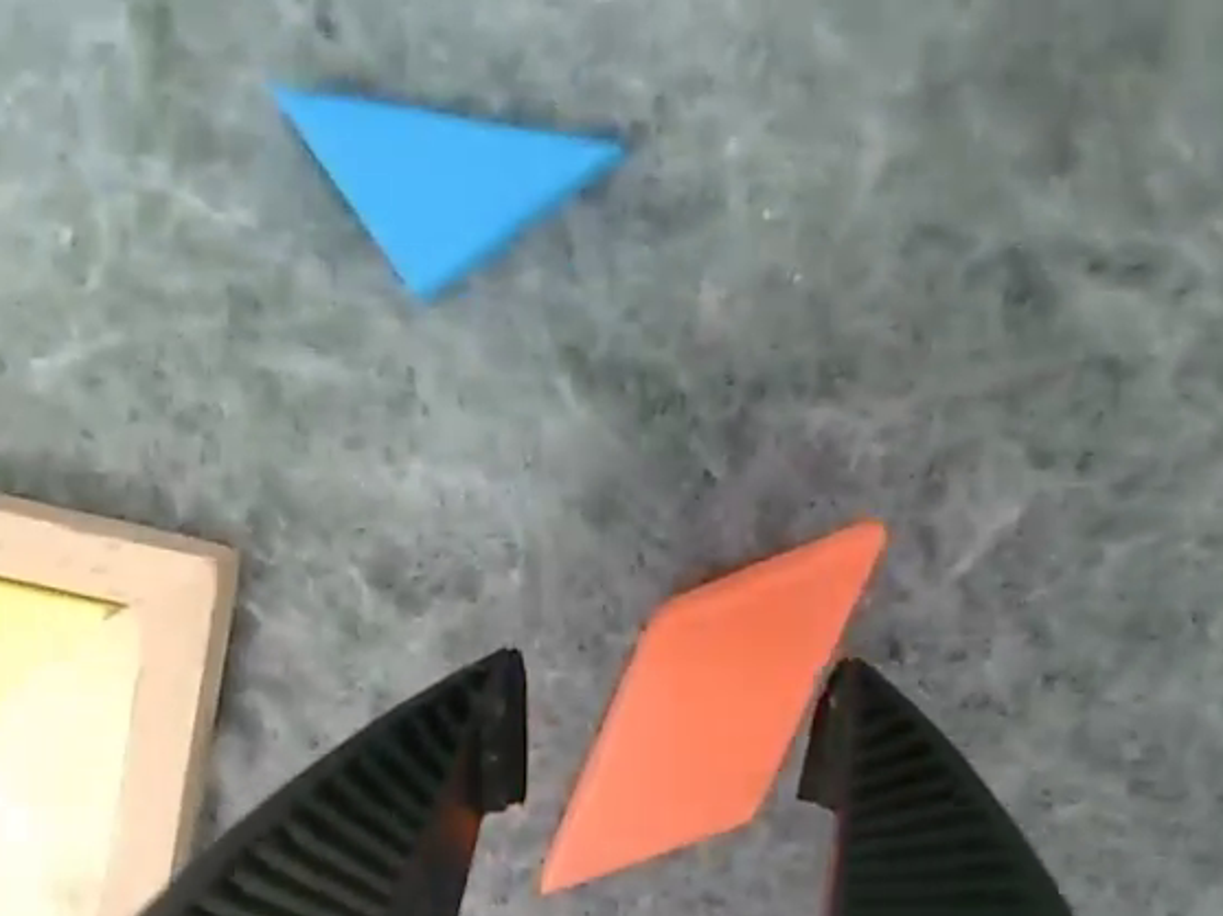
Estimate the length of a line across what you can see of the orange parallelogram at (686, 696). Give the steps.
Real size ≈ 2.7 cm
Endpoints: (627, 668), (789, 745)
Size in pixels = √((789 − 627)² + (745 − 668)²) = 179 px
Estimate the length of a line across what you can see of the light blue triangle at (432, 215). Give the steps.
Real size ≈ 2.4 cm
Endpoints: (419, 296), (449, 115)
Size in pixels = √((449 − 419)² + (296 − 115)²) = 183 px
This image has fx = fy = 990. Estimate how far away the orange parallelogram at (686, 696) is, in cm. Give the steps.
Depth = focal length × real size ÷ size in pixels = 990 × 2.7 ÷ 179 = 14.9 cm
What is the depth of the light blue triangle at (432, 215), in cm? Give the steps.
Depth = focal length × real size ÷ size in pixels = 990 × 2.4 ÷ 183 = 13.0 cm
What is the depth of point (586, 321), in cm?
14.4
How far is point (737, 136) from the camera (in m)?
0.14
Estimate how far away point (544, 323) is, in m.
0.14
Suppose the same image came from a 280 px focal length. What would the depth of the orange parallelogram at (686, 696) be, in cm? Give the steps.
Depth = focal length × real size ÷ size in pixels = 280 × 2.7 ÷ 179 = 4.2 cm
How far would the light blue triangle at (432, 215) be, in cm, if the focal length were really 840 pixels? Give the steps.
Depth = focal length × real size ÷ size in pixels = 840 × 2.4 ÷ 183 = 11.0 cm
